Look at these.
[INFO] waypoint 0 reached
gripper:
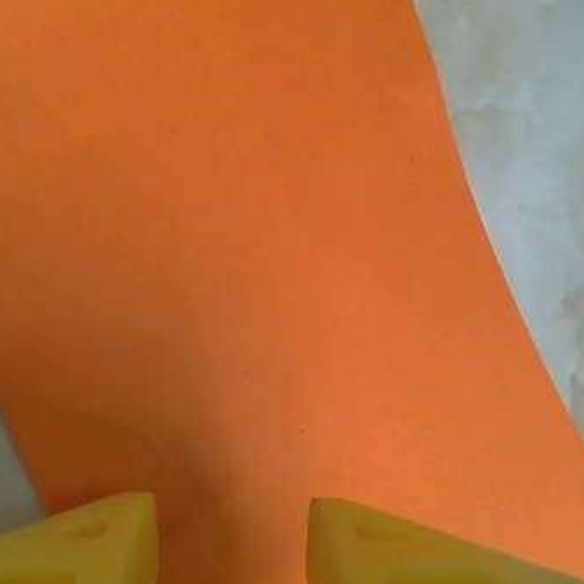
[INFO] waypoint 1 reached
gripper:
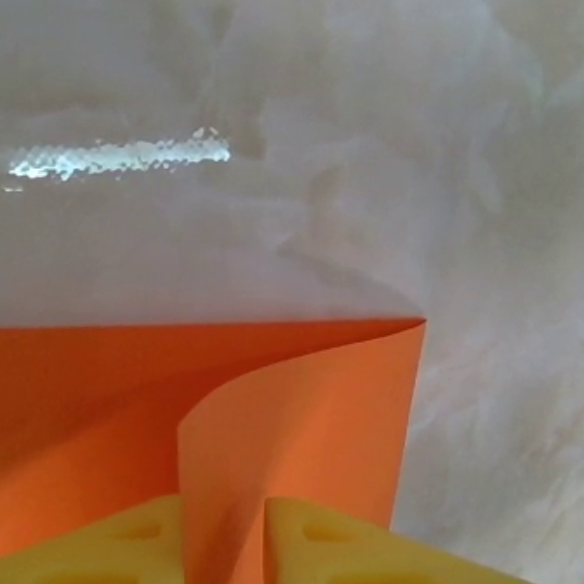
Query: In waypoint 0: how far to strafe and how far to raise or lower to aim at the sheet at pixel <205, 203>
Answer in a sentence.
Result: Correction is 0.4cm left and 3.7cm up.
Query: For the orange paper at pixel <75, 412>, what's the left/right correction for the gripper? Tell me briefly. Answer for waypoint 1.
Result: Just about 2.5cm left.
